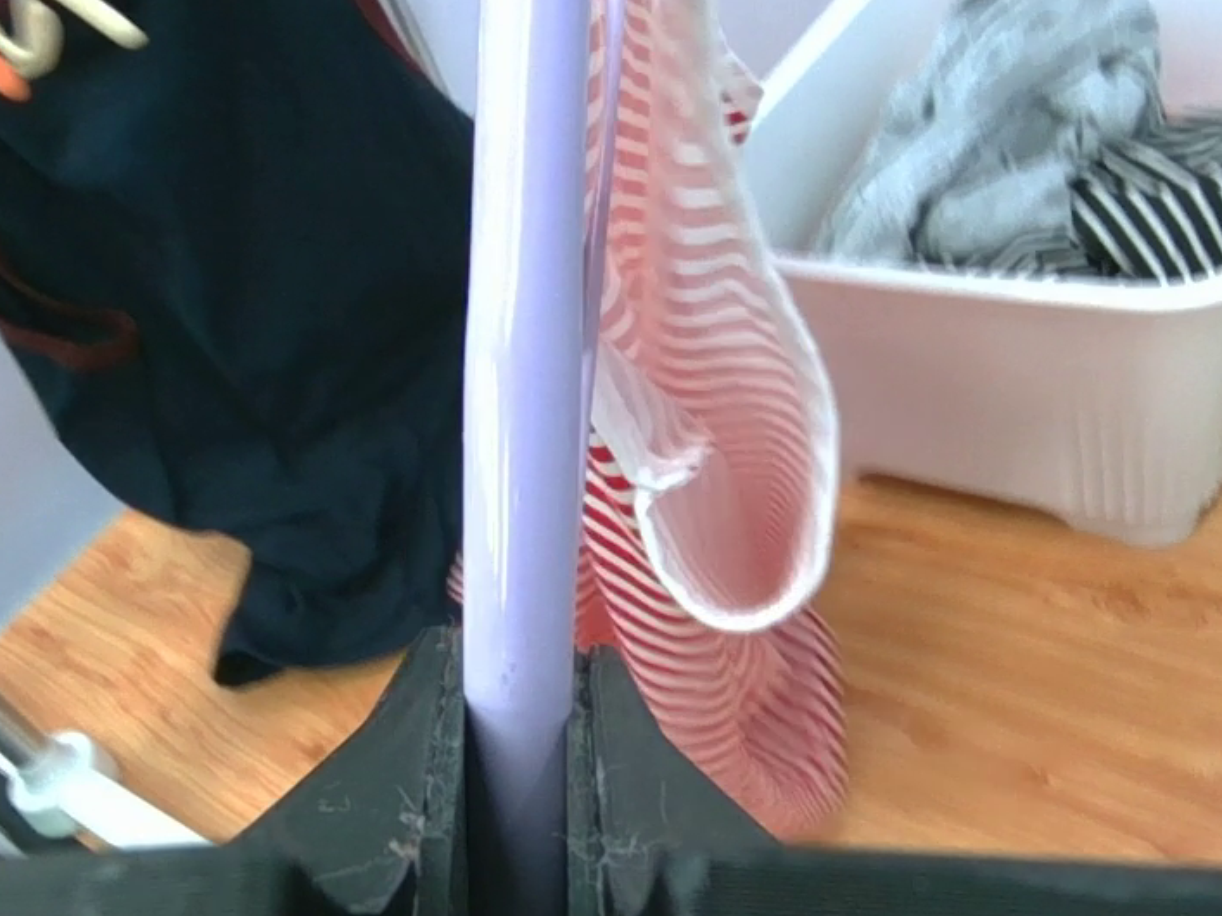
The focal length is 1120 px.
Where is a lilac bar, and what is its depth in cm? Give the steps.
Location: (524, 317)
Edges: (464, 520), (578, 522)
Span in pixels = √((578 − 464)² + (522 − 520)²) = 114 px
Actual span ≈ 1.2 cm
Distance = focal length × actual span ÷ span in pixels = 1120 × 1.2 ÷ 114 = 11.8 cm
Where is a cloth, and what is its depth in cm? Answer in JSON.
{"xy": [1032, 89], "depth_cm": 53.3}
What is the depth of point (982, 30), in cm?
56.2
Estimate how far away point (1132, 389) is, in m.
0.44
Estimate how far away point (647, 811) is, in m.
0.09
